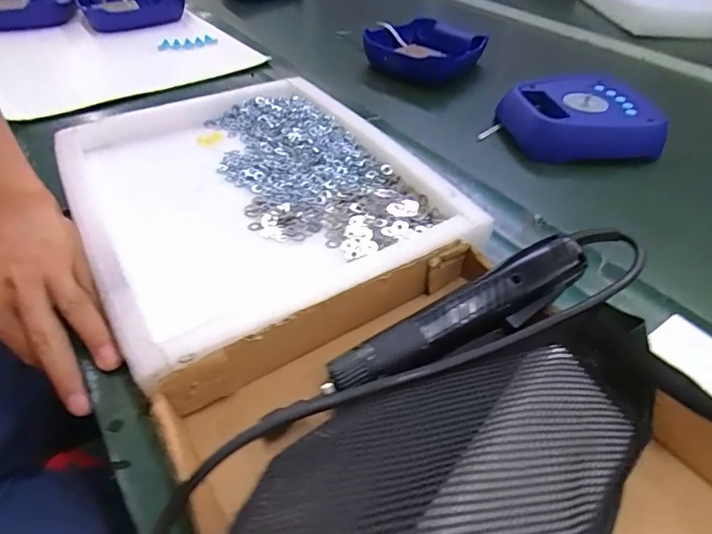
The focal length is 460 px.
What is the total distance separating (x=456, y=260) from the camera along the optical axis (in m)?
0.365

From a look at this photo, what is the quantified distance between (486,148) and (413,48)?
25.8 cm

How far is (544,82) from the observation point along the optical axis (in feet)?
1.940

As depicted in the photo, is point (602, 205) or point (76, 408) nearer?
point (76, 408)

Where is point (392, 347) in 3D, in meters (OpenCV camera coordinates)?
(0.023, 0.051, 0.288)

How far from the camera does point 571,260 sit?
320 millimetres

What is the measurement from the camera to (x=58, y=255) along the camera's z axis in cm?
34.8

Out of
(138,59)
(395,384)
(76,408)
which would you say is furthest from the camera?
(138,59)

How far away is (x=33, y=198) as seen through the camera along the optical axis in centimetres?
38.3

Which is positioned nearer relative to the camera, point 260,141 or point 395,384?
point 395,384

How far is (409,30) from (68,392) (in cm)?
68.7

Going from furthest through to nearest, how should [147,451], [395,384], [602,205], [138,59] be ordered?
[138,59], [602,205], [147,451], [395,384]

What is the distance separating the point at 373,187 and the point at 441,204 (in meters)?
0.070

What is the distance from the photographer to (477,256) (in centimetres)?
36.6

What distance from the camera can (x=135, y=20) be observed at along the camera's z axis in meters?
0.846

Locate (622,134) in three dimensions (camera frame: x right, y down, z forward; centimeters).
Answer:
(31.5, -15.6, 53.8)

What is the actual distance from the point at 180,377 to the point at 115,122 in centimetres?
36.0

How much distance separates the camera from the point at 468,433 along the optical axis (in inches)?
9.89

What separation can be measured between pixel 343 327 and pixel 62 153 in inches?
13.72

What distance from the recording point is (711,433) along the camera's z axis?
0.848 feet

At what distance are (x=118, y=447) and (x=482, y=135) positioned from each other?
0.512m

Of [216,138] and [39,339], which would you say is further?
[216,138]

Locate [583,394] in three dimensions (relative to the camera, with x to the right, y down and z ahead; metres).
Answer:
(0.131, 0.074, 0.263)
